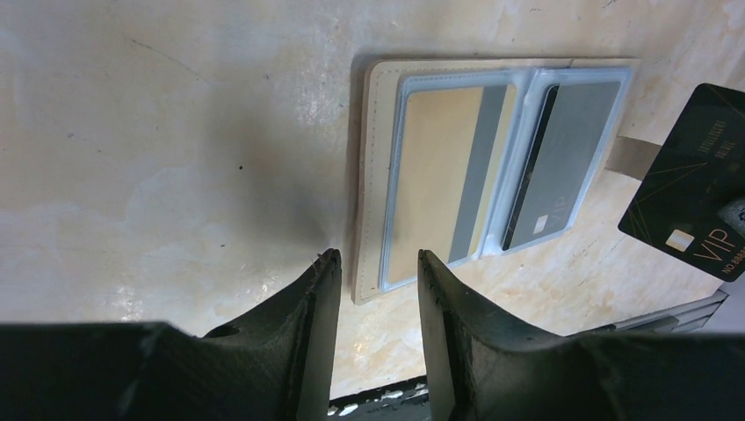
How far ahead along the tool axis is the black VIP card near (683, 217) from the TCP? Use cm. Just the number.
3.3

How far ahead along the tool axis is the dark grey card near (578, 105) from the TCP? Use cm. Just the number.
6.8

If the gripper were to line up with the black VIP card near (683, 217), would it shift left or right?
right

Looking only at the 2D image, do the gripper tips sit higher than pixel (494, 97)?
no

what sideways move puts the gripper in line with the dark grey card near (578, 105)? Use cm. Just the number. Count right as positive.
9.2

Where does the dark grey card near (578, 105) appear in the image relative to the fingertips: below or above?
above

